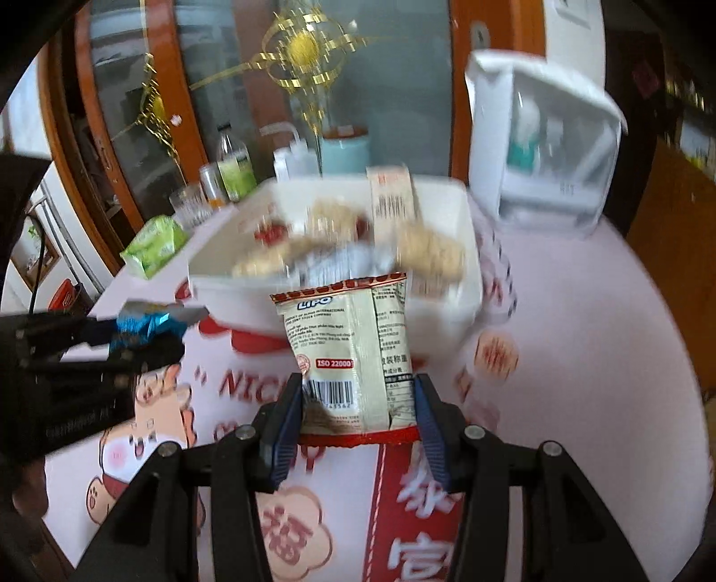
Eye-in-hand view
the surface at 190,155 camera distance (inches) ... 20.9
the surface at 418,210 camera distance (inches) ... 15.3
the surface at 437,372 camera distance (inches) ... 10.1
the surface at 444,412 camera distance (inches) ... 3.4
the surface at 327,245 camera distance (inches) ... 12.7
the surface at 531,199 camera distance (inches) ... 13.2
